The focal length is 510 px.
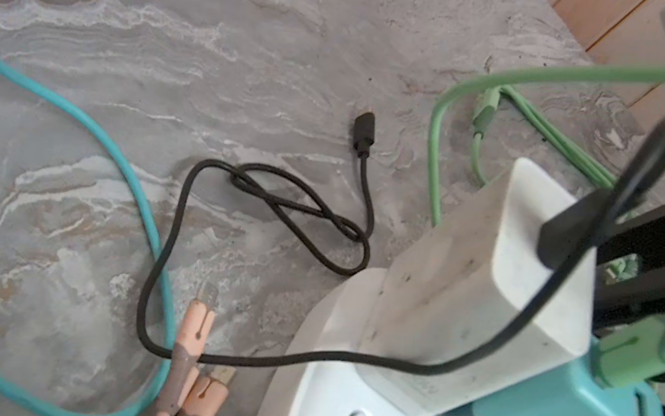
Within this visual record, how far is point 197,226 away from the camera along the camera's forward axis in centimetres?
19.2

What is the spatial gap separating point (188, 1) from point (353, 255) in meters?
0.135

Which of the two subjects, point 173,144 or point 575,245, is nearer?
point 575,245

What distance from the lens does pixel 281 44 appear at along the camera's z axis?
0.281 m

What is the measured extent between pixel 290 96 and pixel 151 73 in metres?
0.070

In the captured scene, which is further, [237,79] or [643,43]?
[643,43]

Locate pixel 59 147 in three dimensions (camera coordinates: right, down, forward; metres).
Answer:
(-0.096, -0.020, 0.175)

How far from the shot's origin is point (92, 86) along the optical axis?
0.197 metres

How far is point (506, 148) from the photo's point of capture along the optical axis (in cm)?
36.6

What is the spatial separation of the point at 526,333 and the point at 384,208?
13.8 cm

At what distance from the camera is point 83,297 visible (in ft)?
0.499

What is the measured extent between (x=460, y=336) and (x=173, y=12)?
7.46 inches

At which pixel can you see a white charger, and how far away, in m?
(479, 297), 0.129 m

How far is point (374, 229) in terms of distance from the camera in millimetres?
250

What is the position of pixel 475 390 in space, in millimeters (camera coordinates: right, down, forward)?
(40, 49, 147)

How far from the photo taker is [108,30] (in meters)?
0.217

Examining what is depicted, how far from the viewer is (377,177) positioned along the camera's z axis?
27.1cm

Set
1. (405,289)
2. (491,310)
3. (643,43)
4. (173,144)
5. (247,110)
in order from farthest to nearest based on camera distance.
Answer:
1. (643,43)
2. (247,110)
3. (173,144)
4. (405,289)
5. (491,310)
